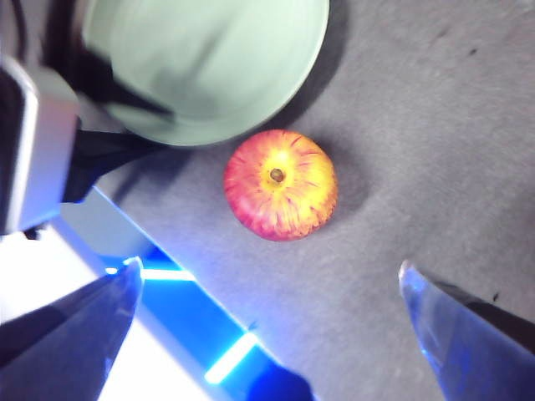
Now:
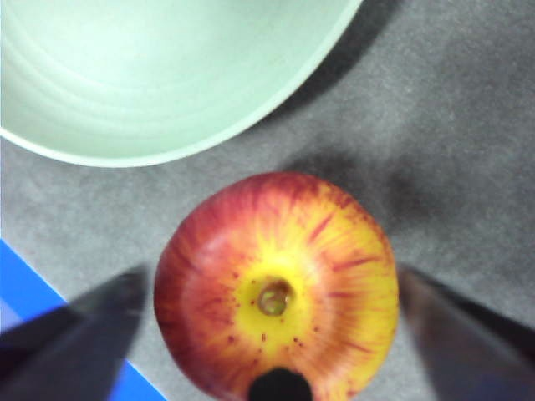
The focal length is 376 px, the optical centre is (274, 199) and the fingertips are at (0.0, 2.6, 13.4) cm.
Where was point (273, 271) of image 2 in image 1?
[276, 165]
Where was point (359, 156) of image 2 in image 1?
[322, 140]
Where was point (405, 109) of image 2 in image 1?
[342, 116]
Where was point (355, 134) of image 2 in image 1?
[319, 129]
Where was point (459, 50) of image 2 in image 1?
[365, 87]
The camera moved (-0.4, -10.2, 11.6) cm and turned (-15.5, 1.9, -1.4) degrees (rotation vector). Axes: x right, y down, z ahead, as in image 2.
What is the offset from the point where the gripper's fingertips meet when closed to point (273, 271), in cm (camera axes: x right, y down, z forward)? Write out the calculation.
Same point in image 1: (276, 165)
Lens distortion: small
With the camera's turn undone = (276, 165) rotated by (15.5, -1.9, 1.4) degrees = (265, 57)
Disparity in y = 57 - 271 = -214 px
Pixels from centre = 57 - 199 = -142 px
Depth = (focal length * move down - pixels from centre * move ahead) / disparity = (376 * (-10.2) - (-142) * 11.6) / (-214) = (-3835.2 - (-1647.2)) / (-214) = -2188 / (-214) = 10.2 cm
Right of the camera = (x - centre x) * depth / focal length = (273 - 274) * 10.2 / 376 = 0.0 cm
Down from the camera = (y - centre y) * depth / focal length = (271 - 199) * 10.2 / 376 = 2.0 cm
From the fingertips = (right, down, depth) - fingertips = (0.0, 2.0, 10.2) - (0.0, 2.6, 13.4) = (0.0, -0.6, -3.2) cm
If I closed now, would that point be between the fingertips? maybe
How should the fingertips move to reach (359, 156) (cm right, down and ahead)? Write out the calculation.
Same point in image 1: (322, 140)
Lens distortion: small
With the camera's turn undone = (322, 140) rotated by (15.5, -1.9, 1.4) degrees = (316, 30)
Disparity in y = 30 - 156 = -126 px
Pixels from centre = 30 - 199 = -169 px
Depth = (focal length * move down - pixels from centre * move ahead) / disparity = (376 * (-10.2) - (-169) * 11.6) / (-126) = (-3835.2 - (-1960.4)) / (-126) = -1874.8 / (-126) = 14.9 cm
Right of the camera = (x - centre x) * depth / focal length = (359 - 274) * 14.9 / 376 = 3.4 cm
Down from the camera = (y - centre y) * depth / focal length = (156 - 199) * 14.9 / 376 = -1.7 cm
From the fingertips = (right, down, depth) - fingertips = (3.4, -1.7, 14.9) - (0.0, 2.6, 13.4) = (3.4, -4.3, 1.5) cm
If I closed now, would that point be between the fingertips? no
